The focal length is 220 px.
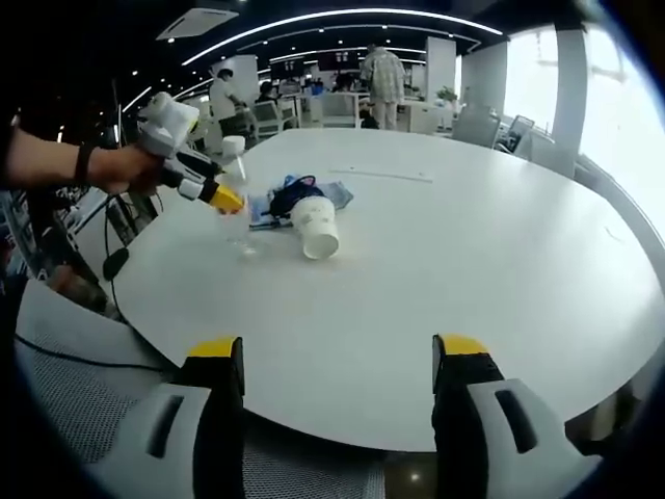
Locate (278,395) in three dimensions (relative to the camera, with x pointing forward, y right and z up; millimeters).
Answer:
(182, -58, -154)

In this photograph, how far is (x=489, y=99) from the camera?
116.81 inches

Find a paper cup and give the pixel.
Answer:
(315,227)

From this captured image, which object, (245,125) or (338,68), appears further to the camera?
(245,125)

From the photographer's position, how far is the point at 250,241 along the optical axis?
14.58 inches

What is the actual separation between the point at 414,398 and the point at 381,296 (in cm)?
13.5

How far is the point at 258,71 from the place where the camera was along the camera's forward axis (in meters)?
3.17

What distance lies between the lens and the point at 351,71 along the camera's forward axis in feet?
7.70

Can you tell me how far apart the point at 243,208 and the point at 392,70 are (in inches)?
100.05

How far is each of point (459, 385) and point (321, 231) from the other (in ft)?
0.84

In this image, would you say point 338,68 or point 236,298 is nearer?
point 236,298

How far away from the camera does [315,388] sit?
0.621 ft

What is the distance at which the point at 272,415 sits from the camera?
16.5 cm

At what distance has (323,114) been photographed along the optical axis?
223.3cm

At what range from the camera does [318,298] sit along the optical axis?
0.28 meters

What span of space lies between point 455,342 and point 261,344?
0.696ft

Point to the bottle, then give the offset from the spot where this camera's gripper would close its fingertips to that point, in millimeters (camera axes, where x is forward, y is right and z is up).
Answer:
[234, 166], offset (137, -151, 164)

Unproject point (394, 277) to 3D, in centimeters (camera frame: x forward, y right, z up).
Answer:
(29.5, 8.1, -4.3)

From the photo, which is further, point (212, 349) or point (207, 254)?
point (207, 254)
